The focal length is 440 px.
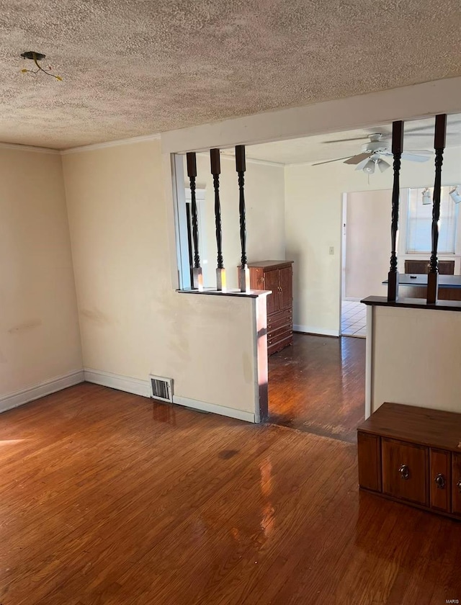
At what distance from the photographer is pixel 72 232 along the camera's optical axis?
438cm

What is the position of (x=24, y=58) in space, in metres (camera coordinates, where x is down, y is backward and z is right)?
(-1.03, -1.87, -0.87)

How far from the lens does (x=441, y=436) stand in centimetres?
236

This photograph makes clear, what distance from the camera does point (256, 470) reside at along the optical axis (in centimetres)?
282

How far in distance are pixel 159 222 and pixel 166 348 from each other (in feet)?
3.64

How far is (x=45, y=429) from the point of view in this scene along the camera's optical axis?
3.54 m

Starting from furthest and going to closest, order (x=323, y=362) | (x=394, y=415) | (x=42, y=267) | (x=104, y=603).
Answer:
1. (x=323, y=362)
2. (x=42, y=267)
3. (x=394, y=415)
4. (x=104, y=603)

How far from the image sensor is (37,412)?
12.7ft

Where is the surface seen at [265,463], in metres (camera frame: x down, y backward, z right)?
(1.05, -2.90, 0.23)

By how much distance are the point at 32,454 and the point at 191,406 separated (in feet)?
4.23

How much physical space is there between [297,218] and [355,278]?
2721mm

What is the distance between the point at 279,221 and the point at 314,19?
453cm

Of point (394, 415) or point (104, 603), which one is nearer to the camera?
point (104, 603)

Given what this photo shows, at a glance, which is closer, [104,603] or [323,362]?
[104,603]

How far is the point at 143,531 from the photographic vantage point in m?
2.29

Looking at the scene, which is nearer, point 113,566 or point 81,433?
point 113,566

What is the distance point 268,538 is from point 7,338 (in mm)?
2899

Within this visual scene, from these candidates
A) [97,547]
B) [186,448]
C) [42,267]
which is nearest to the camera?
[97,547]

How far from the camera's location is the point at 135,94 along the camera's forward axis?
2475mm

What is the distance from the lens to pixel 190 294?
146 inches

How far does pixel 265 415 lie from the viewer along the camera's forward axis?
3.57 m

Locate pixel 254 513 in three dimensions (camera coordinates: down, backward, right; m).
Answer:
(1.14, -2.41, 0.13)

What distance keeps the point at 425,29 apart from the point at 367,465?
2.12 meters
